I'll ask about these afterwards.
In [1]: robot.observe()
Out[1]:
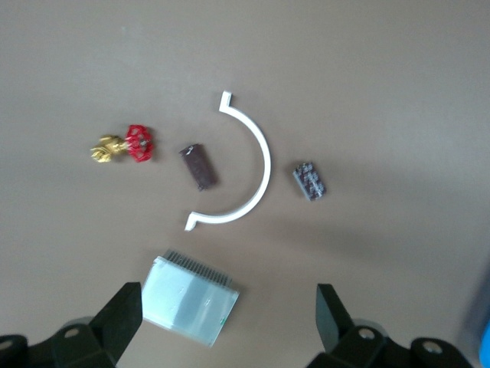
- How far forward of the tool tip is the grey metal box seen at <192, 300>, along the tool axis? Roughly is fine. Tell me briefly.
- 26cm ahead.
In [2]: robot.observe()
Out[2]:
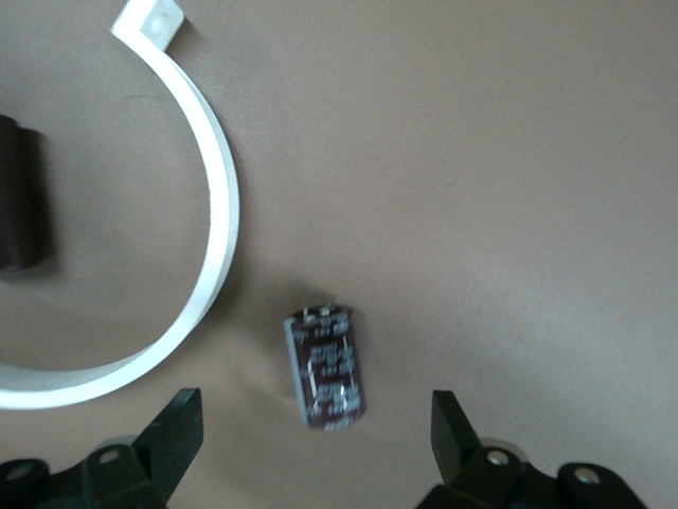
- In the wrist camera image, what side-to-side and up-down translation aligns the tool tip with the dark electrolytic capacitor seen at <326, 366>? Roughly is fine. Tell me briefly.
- 0cm to the right and 2cm up.
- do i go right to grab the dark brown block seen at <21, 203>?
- No
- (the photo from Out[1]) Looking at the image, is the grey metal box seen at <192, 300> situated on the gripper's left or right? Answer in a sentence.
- I'd say left.
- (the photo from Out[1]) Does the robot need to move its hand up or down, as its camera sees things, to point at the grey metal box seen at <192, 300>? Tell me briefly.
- In the picture, down.
